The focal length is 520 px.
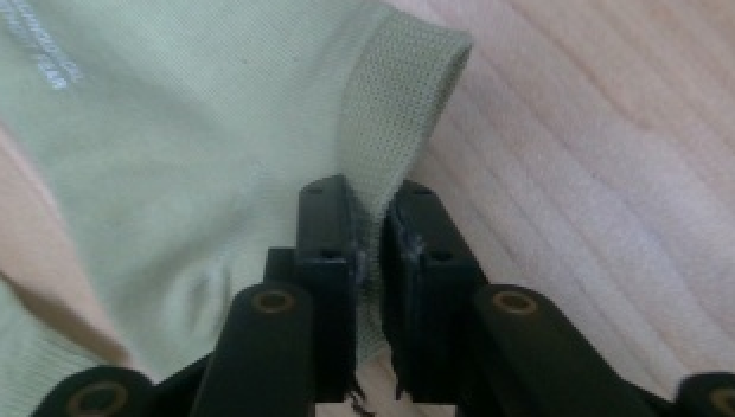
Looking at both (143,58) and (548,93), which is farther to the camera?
(548,93)

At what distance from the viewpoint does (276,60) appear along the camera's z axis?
0.099m

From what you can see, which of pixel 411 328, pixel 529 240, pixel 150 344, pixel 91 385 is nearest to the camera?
pixel 91 385

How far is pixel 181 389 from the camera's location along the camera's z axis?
2.43 inches

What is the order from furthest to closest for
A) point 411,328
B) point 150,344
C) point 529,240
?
1. point 529,240
2. point 150,344
3. point 411,328

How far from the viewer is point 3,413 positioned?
0.336ft

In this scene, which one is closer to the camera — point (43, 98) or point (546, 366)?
point (546, 366)

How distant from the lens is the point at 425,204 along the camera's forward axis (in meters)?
0.092

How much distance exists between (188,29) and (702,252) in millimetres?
125

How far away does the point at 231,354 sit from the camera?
2.35 inches

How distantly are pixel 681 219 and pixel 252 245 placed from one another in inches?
3.86

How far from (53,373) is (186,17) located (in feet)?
0.286

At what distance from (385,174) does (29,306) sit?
9.3 cm

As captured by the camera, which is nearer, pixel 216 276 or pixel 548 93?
pixel 216 276

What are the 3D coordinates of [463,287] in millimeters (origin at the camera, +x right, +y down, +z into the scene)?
(13, 11, 76)

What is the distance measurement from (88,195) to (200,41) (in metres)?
0.040

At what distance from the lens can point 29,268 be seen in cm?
11.7

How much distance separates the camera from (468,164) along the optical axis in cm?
12.3

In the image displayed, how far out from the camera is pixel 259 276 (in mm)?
100

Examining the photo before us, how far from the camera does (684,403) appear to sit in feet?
0.198

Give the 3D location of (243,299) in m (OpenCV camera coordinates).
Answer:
(-0.017, 0.013, 0.070)

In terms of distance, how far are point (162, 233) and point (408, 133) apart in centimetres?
5.0

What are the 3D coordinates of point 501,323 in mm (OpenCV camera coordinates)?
(17, 15, 68)
